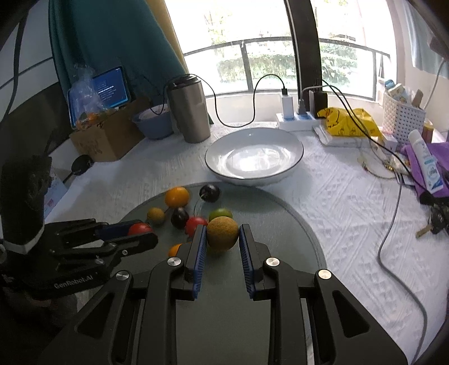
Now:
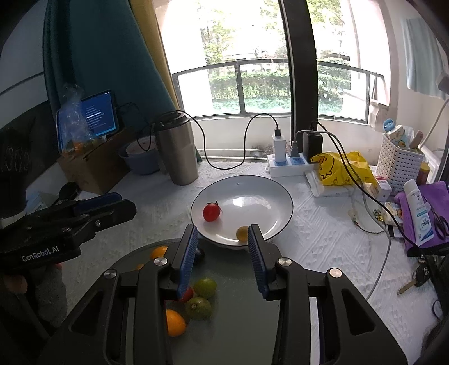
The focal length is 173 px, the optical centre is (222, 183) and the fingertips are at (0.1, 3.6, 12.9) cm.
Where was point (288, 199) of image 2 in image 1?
[298, 143]
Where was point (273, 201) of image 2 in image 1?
[284, 147]
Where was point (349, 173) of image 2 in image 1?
[355, 122]
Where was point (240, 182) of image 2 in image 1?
[252, 133]
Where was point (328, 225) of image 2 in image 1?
[339, 168]
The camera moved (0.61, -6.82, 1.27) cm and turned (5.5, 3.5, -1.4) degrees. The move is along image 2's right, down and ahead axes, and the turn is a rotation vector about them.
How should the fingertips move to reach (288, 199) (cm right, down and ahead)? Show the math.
Same point in image 1: (298, 143)
Lens distortion: too large to triangulate
Depth: about 28.5 cm
Right of the camera: about 11.5 cm
Down from the camera: about 2.7 cm
From the fingertips = (right, down, depth) - fingertips = (11.5, 2.7, 28.5) - (0.1, 3.6, 12.9) = (11.4, -0.9, 15.6) cm
If I closed now, would that point be between the fingertips? no
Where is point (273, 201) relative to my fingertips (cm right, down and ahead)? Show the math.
Same point in image 1: (284, 147)
Lens distortion: too large to triangulate
Depth: about 31.4 cm
Right of the camera: about 9.7 cm
Down from the camera: about 3.4 cm
From the fingertips = (right, down, depth) - fingertips = (9.7, 3.4, 31.4) - (0.1, 3.6, 12.9) = (9.6, -0.2, 18.5) cm
If I closed now, would that point be between the fingertips? no
